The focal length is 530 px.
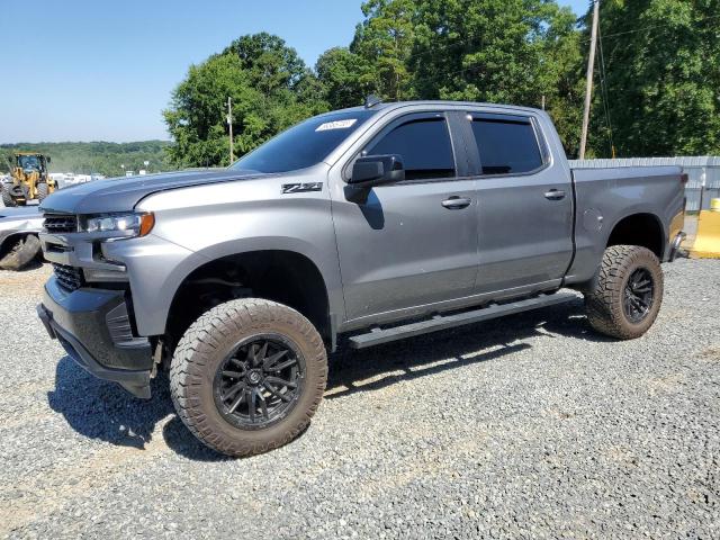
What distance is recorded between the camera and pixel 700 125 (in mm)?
26969

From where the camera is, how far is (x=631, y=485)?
2.69 meters

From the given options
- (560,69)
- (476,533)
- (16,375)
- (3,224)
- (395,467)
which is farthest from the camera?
(560,69)

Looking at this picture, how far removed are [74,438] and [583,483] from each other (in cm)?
300

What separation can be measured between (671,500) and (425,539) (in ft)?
4.08

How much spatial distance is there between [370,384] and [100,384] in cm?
213

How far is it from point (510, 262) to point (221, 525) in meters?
2.74

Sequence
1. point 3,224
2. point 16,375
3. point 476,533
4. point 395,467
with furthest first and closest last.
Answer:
point 3,224
point 16,375
point 395,467
point 476,533

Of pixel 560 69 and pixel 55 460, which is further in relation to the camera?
pixel 560 69

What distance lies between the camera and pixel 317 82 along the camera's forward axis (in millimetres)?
73562

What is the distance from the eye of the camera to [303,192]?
318cm

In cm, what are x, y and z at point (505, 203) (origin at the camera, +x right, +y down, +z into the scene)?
(111, -51, 403)

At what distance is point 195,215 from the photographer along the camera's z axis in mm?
2852

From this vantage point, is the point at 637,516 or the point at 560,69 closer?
the point at 637,516

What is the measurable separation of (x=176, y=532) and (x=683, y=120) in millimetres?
31410

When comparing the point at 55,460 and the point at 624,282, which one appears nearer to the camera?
the point at 55,460

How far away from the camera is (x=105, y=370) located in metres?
2.82

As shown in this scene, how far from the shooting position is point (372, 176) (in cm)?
315

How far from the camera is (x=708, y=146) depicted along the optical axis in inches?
1067

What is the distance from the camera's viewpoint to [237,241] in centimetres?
293

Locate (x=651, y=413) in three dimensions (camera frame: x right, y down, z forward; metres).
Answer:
(1.91, 0.94, 3.47)

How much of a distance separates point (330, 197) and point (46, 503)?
2210 millimetres

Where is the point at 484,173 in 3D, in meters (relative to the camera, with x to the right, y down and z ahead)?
(0.94, -0.73, 4.01)
